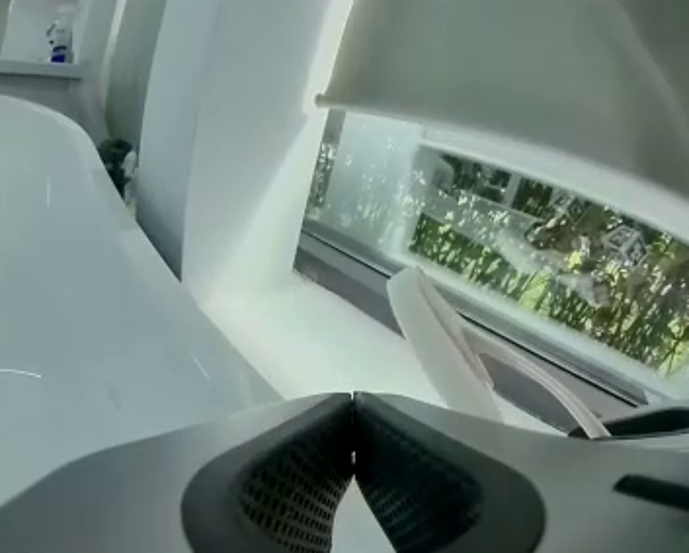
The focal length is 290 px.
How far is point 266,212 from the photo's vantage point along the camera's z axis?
1.366 ft

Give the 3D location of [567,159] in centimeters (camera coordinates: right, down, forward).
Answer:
(20.7, -10.6, 22.1)

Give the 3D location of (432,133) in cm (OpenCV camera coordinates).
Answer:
(20.6, -33.3, 62.7)

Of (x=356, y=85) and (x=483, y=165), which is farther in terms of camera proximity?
(x=483, y=165)

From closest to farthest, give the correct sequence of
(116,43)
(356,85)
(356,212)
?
1. (356,85)
2. (356,212)
3. (116,43)

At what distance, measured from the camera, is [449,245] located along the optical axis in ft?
2.310

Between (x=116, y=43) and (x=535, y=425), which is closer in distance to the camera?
(x=535, y=425)

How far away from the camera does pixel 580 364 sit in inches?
16.08

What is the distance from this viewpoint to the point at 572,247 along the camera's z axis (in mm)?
536

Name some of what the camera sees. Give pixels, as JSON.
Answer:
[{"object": "window", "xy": [568, 264]}]

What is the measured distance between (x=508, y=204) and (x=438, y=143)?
0.214m

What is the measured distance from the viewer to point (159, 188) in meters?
0.357

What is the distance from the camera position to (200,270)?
0.371m

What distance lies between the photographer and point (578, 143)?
212mm

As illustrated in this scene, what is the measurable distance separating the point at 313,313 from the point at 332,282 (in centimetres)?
8.9

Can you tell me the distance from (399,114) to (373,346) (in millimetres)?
314

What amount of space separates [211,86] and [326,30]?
189 mm

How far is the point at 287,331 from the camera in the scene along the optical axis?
0.413m
